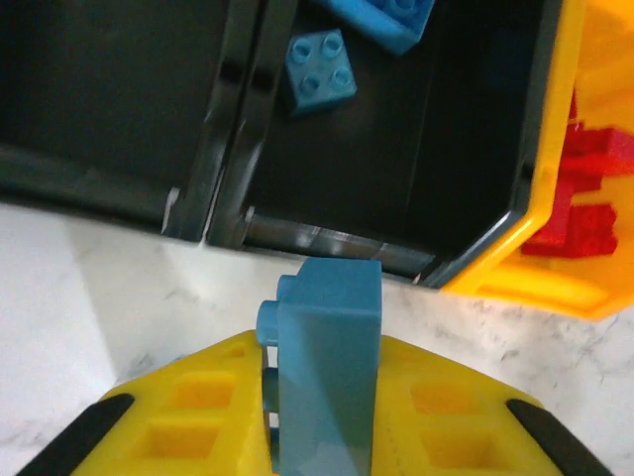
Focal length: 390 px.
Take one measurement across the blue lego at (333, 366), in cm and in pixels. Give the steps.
Physical size ≈ 1.9 cm
Edge pixels: (278, 366), (377, 366)
Size in pixels = 377 - 278 = 99 px
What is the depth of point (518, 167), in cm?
15.7
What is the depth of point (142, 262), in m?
0.184
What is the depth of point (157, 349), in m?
0.187
